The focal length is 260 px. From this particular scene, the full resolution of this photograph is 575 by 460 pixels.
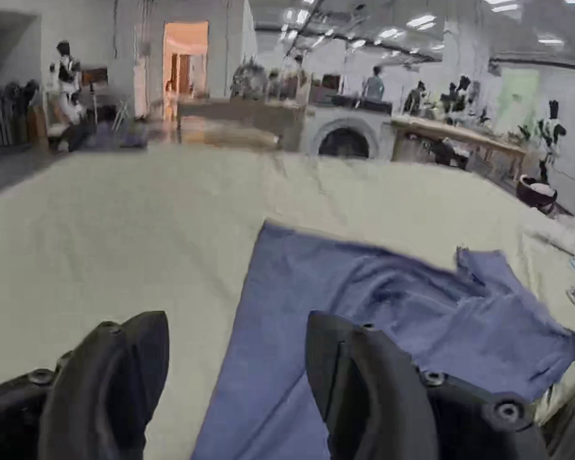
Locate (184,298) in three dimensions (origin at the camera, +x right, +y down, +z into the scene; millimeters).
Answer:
(-143, 102, 353)

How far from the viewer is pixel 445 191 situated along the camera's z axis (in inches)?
36.16

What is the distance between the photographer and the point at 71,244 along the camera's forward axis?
0.378 meters

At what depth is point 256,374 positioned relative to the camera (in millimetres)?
283

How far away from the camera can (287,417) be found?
9.63 inches

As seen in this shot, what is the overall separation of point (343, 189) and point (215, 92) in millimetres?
6054

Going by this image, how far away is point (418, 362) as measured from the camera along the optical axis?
0.315 meters

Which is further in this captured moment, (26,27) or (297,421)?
(26,27)

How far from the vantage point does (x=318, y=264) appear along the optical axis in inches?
18.43

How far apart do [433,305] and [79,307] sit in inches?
21.57

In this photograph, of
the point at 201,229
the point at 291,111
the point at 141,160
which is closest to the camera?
the point at 201,229

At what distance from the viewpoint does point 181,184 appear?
26.50 inches

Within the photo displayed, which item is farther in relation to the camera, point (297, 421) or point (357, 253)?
point (357, 253)

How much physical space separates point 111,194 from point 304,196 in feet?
1.682

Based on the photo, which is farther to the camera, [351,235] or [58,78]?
[58,78]

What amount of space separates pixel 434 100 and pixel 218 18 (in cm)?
566.5

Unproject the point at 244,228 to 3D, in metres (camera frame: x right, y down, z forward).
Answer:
(-0.087, -0.003, 0.537)

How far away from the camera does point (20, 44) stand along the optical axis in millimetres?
2112

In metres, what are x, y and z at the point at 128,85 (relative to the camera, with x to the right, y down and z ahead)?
(-3.487, -3.235, 4.581)

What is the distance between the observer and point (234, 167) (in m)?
0.861

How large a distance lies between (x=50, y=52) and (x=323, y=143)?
499.8 centimetres

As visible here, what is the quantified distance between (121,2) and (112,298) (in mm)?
6904

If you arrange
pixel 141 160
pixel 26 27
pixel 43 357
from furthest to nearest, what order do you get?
pixel 26 27
pixel 141 160
pixel 43 357
